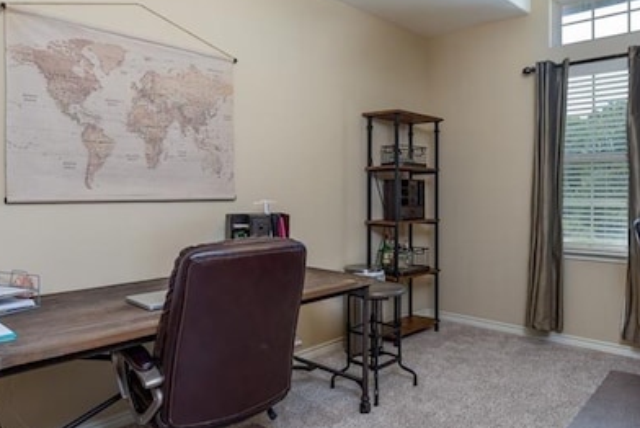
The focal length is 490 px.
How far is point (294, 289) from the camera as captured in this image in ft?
6.55

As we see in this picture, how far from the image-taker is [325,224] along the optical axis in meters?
3.79

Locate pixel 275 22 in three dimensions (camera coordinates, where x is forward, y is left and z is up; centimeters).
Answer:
(341, 30, 134)

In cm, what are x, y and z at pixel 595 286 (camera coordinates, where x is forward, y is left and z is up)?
(353, -212, -56)

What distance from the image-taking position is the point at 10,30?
7.92ft

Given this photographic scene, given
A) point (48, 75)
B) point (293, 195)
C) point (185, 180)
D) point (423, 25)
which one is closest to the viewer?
point (48, 75)

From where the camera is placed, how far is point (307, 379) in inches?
129

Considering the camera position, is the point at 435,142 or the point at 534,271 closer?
the point at 534,271

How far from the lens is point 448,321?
4479mm

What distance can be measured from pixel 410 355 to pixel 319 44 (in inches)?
95.6

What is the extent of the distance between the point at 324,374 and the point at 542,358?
62.5 inches

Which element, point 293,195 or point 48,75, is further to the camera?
point 293,195

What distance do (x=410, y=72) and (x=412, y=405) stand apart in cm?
293

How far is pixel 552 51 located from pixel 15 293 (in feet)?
12.4

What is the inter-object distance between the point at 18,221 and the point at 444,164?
10.7ft

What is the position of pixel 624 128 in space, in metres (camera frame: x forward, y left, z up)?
(3.31, -2.26, 0.64)

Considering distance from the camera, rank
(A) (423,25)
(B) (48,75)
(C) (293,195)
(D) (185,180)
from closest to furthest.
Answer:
(B) (48,75) < (D) (185,180) < (C) (293,195) < (A) (423,25)

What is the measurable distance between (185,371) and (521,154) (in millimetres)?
3186

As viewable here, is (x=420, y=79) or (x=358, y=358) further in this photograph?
(x=420, y=79)

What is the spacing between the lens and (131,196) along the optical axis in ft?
9.18

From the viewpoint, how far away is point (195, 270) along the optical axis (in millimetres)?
1707

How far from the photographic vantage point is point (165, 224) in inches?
116

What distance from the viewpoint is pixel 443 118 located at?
14.6ft
